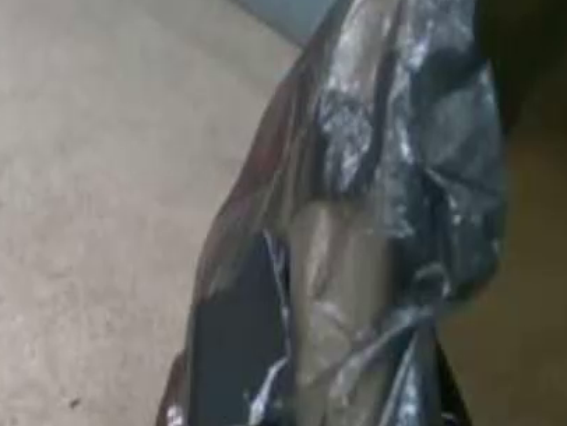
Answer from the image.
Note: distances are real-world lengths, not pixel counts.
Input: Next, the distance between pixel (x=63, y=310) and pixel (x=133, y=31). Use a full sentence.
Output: The distance separating pixel (x=63, y=310) and pixel (x=133, y=31) is roughly 41.5 cm.
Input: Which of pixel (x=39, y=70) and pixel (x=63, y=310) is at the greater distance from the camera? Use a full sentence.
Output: Between pixel (x=39, y=70) and pixel (x=63, y=310), the greater distance from the camera belongs to pixel (x=39, y=70).
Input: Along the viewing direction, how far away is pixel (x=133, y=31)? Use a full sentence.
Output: The distance between the camera and pixel (x=133, y=31) comes out to 96.0 cm.
